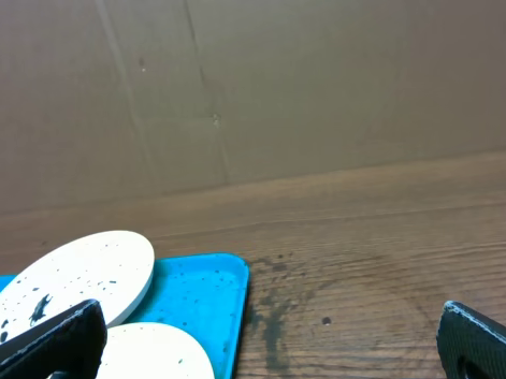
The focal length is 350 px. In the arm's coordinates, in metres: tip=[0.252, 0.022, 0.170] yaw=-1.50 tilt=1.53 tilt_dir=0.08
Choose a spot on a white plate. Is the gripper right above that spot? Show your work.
White plate: at (99, 268)
Spot straight below the gripper: below the image
Gap right in the image ≈ -0.251 m
Gap up in the image ≈ 0.274 m
Image right, in the arm's axes = (cos(yaw), sin(yaw)) = (cos(-1.50), sin(-1.50)) = (0.071, -0.997)
Image up, in the arm's axes = (-sin(yaw), cos(yaw)) = (0.997, 0.071)
Move = gap right · image right + gap up · image up = -0.251 · (0.071, -0.997) + 0.274 · (0.997, 0.071) = (0.255, 0.270) m
New position = tip + move = (0.252, 0.022) + (0.255, 0.270) = (0.507, 0.292) m
Distance to move = √(0.255² + 0.270²) = 0.371 m
Lined up (within 0.02 m)? 0.371 ≥ 0.02, so no
